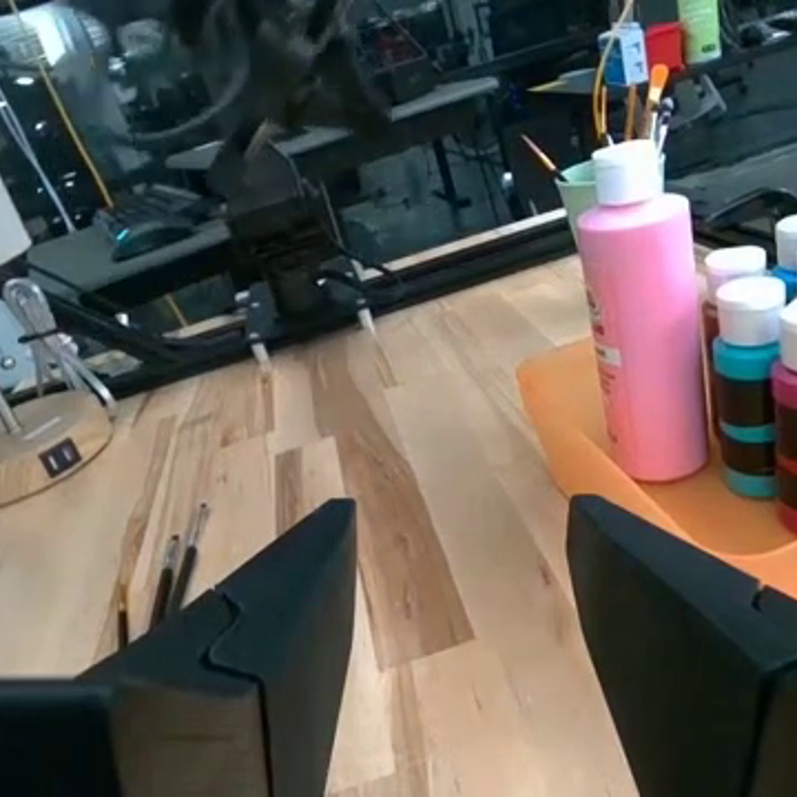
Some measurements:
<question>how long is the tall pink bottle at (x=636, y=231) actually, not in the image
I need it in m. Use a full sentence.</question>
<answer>From one end to the other, the tall pink bottle at (x=636, y=231) is roughly 0.164 meters.</answer>
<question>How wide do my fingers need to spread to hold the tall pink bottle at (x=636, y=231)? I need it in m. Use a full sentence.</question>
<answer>Width-wise, the tall pink bottle at (x=636, y=231) comes in at 0.045 meters.</answer>
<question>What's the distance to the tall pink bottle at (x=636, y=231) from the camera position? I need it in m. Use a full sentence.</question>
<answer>The image puts the tall pink bottle at (x=636, y=231) at a depth of 0.305 meters.</answer>
